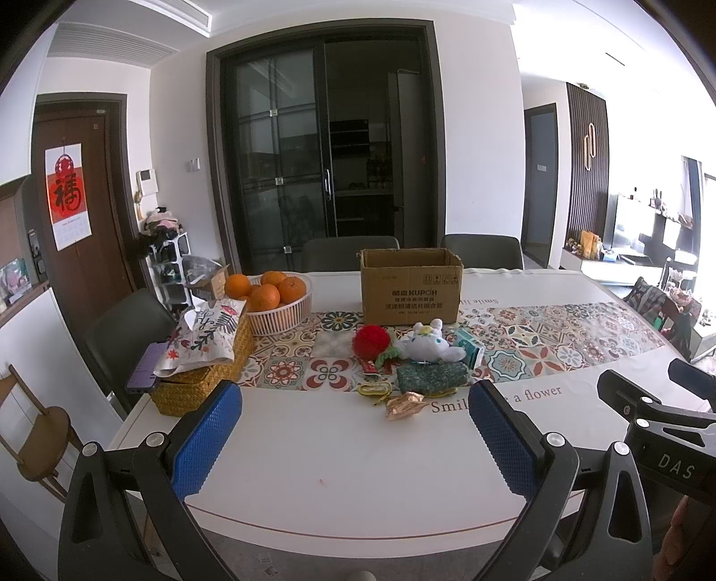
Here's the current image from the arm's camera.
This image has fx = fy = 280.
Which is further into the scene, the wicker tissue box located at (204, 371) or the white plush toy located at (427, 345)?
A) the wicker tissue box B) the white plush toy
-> B) the white plush toy
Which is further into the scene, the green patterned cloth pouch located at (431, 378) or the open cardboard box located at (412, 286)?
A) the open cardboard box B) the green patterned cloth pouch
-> A) the open cardboard box
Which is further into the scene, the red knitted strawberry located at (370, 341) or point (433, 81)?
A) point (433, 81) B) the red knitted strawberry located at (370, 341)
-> A) point (433, 81)
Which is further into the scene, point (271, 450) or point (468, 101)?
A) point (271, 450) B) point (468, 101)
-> B) point (468, 101)
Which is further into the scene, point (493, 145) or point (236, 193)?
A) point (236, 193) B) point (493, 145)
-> A) point (236, 193)
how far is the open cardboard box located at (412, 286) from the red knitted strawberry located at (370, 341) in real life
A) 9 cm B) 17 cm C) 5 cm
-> B) 17 cm
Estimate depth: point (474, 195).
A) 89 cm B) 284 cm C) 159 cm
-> C) 159 cm
